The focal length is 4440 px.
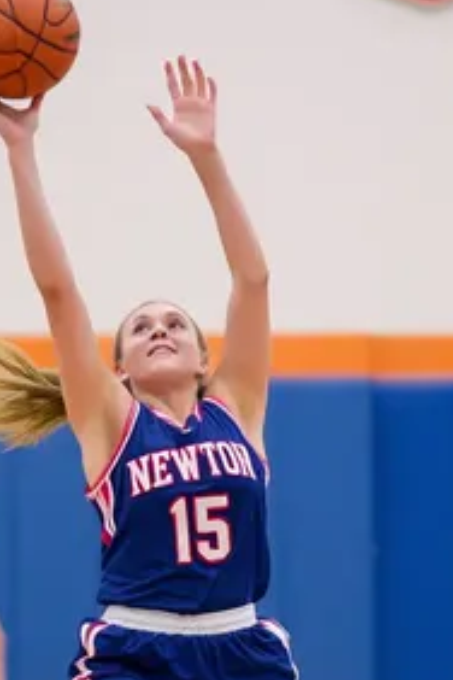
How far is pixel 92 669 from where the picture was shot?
8928 mm

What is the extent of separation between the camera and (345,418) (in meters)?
26.1

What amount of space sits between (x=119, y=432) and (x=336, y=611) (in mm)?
17432

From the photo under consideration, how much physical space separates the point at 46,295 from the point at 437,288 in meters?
18.0

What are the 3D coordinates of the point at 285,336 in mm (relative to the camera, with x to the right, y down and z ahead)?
(350, -21, 26347)

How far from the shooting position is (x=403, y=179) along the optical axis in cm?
2682

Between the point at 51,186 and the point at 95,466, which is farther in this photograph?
the point at 51,186

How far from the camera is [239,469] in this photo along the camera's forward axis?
9.09 meters

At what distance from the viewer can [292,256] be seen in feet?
87.7

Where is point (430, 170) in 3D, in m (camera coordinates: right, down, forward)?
(1.23, -1.02, 26.85)

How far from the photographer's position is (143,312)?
937cm

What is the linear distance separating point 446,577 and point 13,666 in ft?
8.78

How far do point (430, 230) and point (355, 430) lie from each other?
1.45m

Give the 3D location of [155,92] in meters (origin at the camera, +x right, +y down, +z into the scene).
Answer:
(-0.43, -1.49, 26.84)

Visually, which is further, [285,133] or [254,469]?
[285,133]

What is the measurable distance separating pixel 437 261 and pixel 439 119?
33.8 inches

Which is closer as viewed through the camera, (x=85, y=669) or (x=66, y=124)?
(x=85, y=669)

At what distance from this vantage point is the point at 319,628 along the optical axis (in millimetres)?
26418

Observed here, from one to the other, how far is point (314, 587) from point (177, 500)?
17481mm

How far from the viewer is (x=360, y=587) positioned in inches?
1040

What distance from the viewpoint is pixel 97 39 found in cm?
2674
